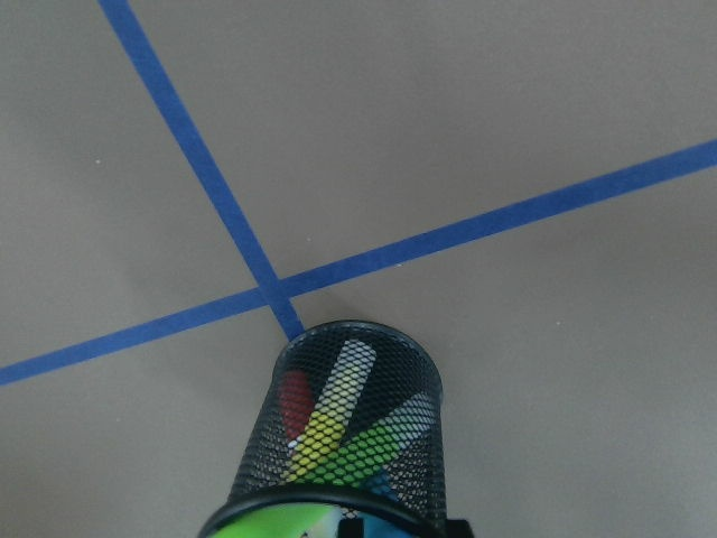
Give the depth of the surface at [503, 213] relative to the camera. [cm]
The surface at [503, 213] sits about 20 cm away.
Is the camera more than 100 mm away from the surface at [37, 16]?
Yes.
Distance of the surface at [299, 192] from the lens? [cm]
Looks like 21 cm.
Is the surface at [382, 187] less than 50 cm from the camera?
Yes.
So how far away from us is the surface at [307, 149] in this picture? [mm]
Roughly 199 mm.
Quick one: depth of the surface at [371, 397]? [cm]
Estimated at 20 cm.
